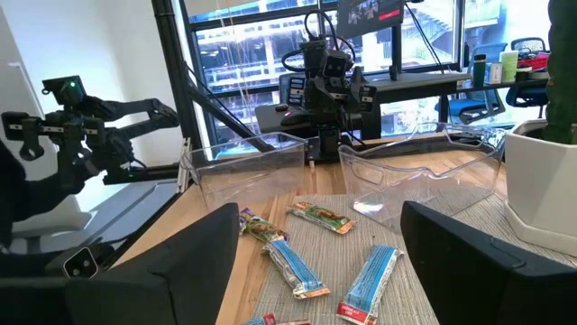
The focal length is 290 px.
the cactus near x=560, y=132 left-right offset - right by 0.30 m
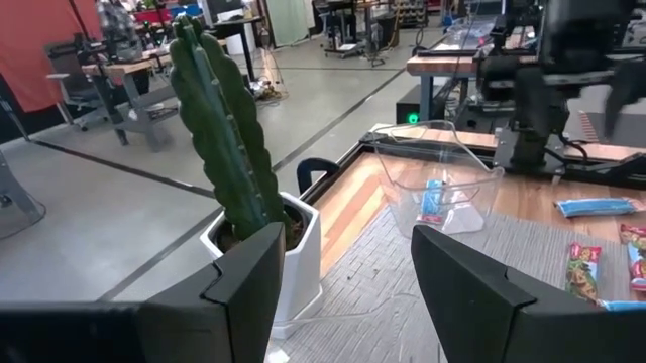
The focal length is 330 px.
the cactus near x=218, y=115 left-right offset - left by 0.11 m
